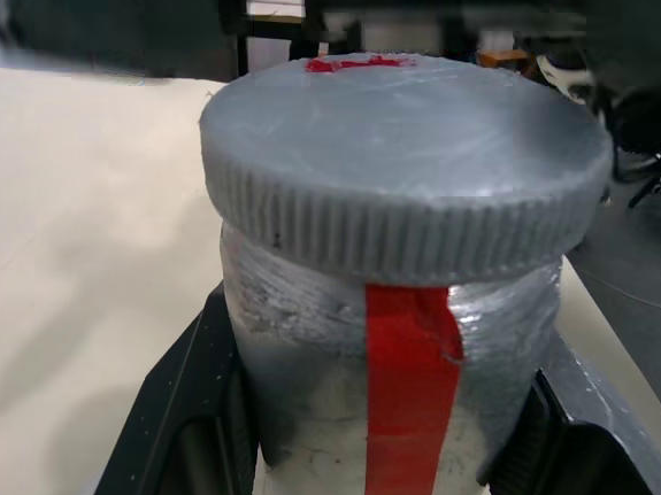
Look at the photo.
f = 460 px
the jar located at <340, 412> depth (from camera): 58 millimeters
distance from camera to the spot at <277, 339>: 57 millimeters
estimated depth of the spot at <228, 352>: 66 millimeters
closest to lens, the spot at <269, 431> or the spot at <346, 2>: The spot at <269, 431>
